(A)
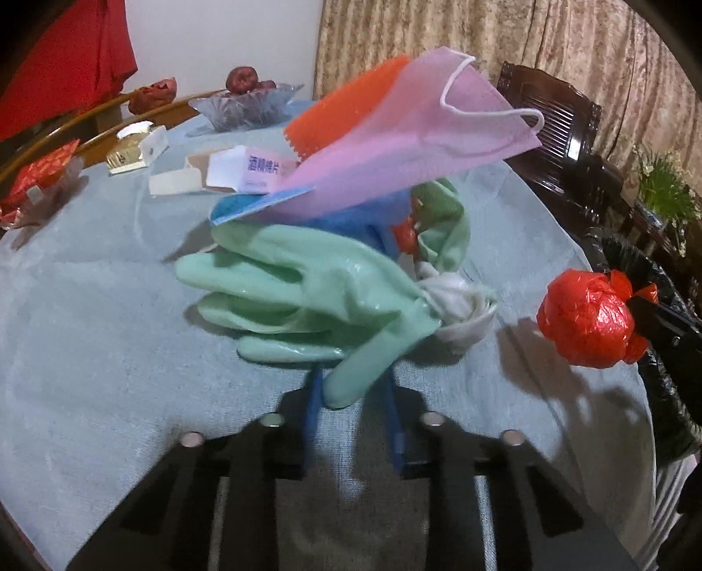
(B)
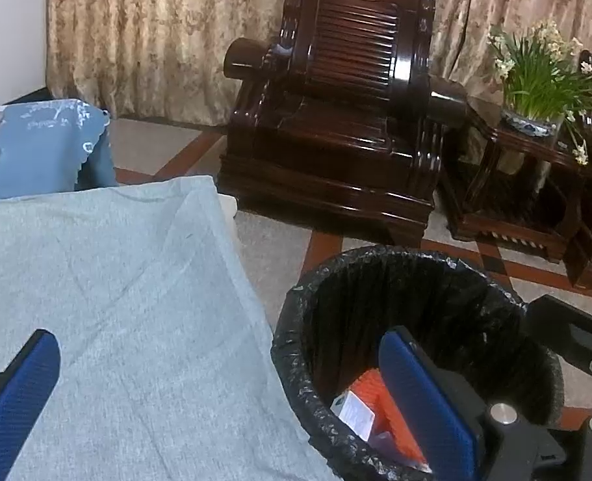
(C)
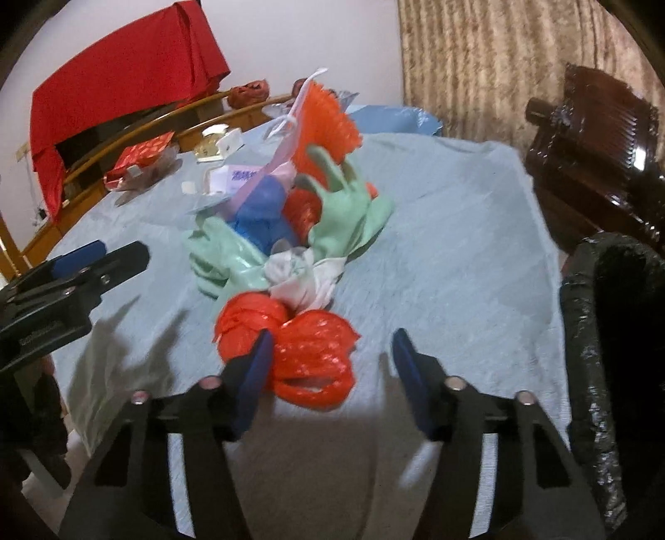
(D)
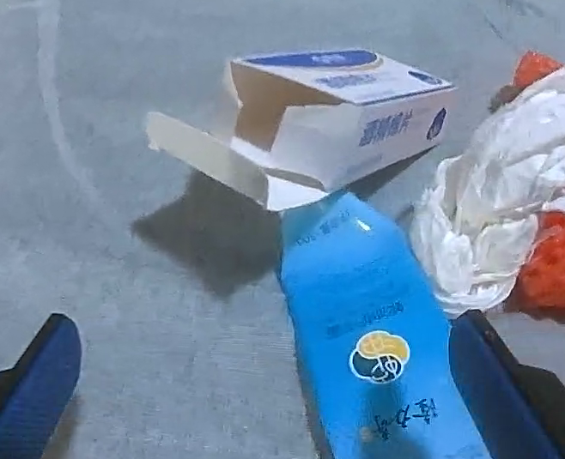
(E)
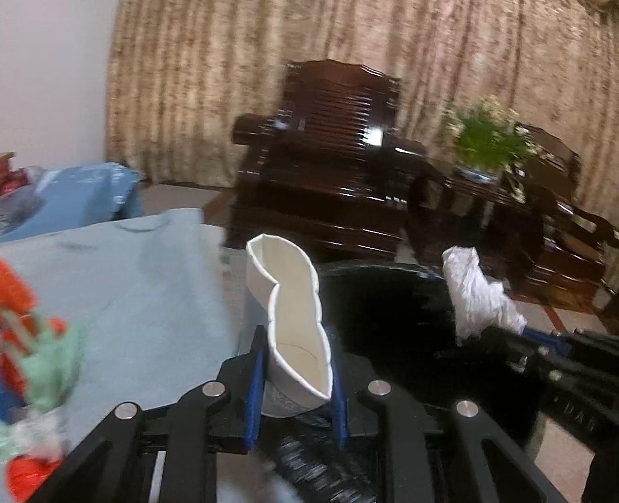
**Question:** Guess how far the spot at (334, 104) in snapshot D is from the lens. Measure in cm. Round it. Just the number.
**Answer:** 15

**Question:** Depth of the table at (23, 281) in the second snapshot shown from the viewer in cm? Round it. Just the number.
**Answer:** 38

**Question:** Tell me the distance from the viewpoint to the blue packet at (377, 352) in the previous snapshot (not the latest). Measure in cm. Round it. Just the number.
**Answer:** 15

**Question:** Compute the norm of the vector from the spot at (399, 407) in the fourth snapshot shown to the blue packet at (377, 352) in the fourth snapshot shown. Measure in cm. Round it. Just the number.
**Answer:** 2

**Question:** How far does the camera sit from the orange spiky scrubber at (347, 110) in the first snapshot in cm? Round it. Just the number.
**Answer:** 15

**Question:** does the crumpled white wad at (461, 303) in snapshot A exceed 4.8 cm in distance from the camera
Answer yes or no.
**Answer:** yes

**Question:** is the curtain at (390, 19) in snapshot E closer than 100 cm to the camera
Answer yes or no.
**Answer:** no

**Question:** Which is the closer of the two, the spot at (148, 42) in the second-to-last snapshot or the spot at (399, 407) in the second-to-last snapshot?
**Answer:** spot at (399, 407) in the second-to-last snapshot

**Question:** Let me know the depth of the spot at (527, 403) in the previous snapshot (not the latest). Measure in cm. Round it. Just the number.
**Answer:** 8

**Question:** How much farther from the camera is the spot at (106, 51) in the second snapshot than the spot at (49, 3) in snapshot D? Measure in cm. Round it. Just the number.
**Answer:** 162

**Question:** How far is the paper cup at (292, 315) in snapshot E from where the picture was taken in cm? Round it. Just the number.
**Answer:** 12

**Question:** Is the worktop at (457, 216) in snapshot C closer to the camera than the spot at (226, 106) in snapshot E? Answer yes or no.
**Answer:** yes

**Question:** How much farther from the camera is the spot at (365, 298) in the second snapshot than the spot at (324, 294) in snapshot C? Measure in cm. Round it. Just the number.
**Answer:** 36

